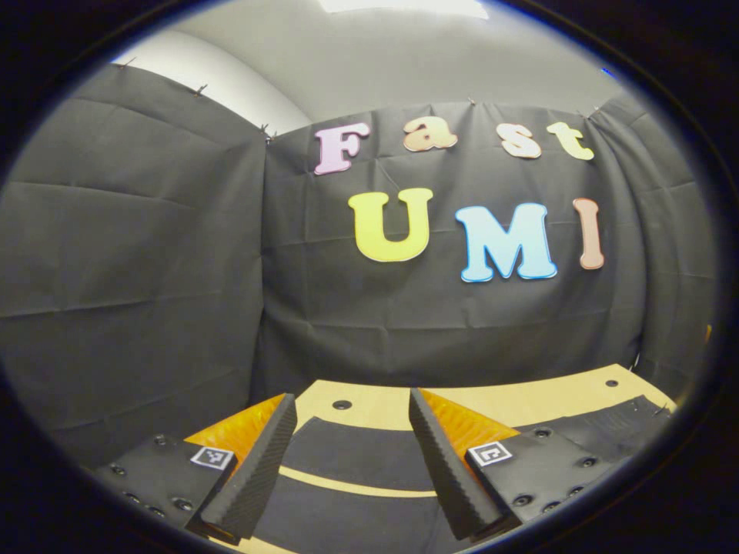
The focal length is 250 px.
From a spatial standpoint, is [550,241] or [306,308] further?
[306,308]

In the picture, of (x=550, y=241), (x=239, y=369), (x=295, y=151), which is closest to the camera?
(x=550, y=241)

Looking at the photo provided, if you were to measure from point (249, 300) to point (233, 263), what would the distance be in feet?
0.858

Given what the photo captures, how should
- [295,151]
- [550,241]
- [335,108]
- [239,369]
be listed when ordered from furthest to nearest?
[335,108] → [295,151] → [239,369] → [550,241]

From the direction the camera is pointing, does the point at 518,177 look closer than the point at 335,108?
Yes

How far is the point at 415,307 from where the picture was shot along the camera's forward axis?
1020 mm

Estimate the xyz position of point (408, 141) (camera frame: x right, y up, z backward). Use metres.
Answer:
(0.213, 0.778, -1.071)

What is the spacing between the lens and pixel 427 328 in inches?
39.06

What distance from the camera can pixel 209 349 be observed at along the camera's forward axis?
0.970 meters

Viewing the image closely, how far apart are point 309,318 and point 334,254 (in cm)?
40.0

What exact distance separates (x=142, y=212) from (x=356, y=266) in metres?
1.015

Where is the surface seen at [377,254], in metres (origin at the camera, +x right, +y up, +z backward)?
(0.037, 0.116, -1.099)

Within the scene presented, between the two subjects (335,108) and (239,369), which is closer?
(239,369)

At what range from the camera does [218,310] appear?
1.054 m

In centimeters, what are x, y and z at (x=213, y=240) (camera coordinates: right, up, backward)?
(-77.8, 21.4, -104.7)

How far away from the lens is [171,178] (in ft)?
2.512

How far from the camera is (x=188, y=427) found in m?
0.702

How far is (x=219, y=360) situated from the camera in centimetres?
102.0

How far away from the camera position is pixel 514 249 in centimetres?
87.0

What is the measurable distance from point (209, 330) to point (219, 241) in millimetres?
516

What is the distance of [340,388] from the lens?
849 millimetres

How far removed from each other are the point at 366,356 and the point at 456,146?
121.0cm

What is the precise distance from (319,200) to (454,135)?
81.0 centimetres
